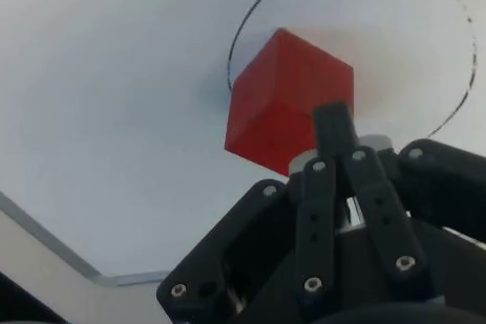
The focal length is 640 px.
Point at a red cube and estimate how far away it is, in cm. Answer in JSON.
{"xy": [292, 79], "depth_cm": 31.0}
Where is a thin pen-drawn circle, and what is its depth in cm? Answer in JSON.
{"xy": [464, 98], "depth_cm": 35.9}
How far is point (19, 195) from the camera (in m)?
0.481
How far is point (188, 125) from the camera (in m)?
0.394
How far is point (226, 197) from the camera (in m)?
0.460
